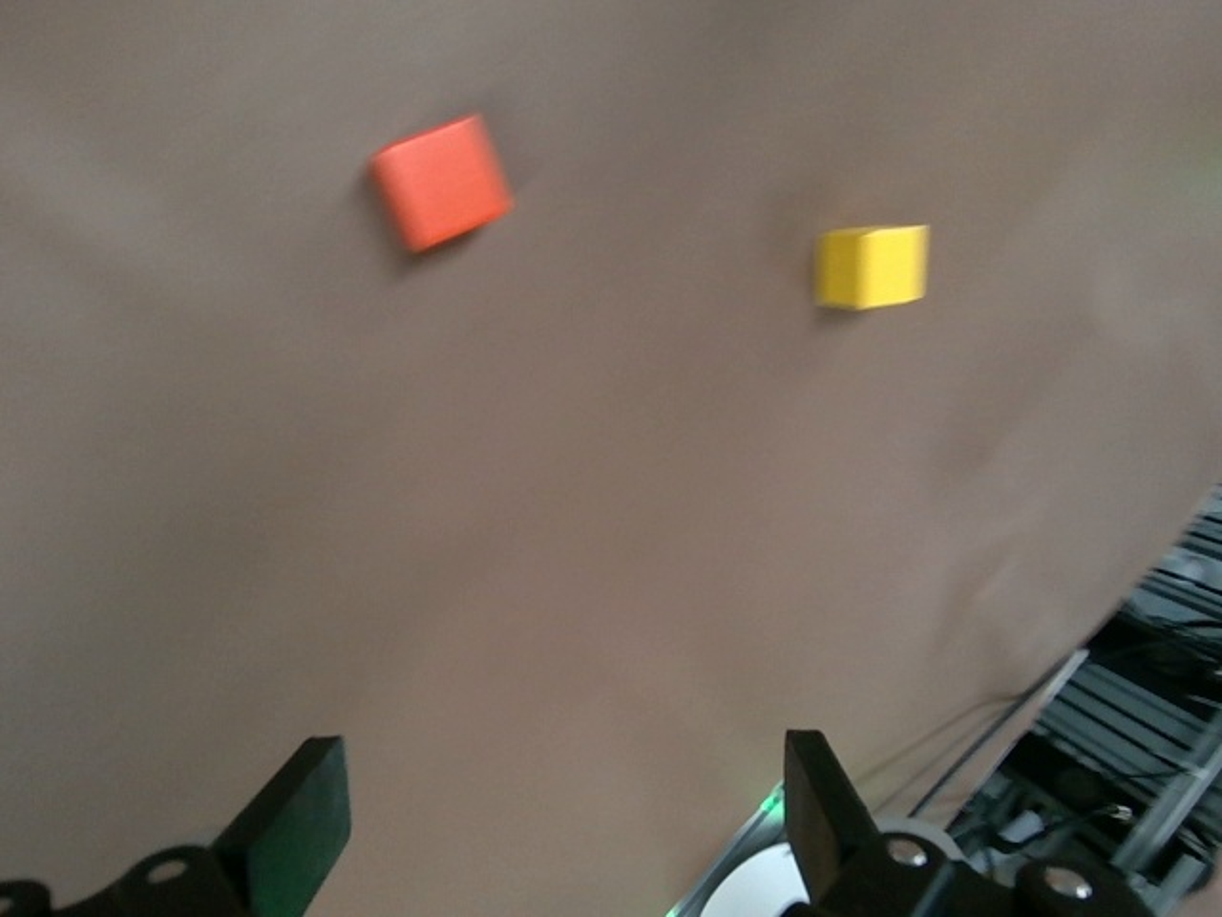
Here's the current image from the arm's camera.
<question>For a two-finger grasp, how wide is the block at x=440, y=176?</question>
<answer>About 0.061m, judging by the image.</answer>
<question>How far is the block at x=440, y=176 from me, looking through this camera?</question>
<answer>Somewhere near 0.373m.</answer>
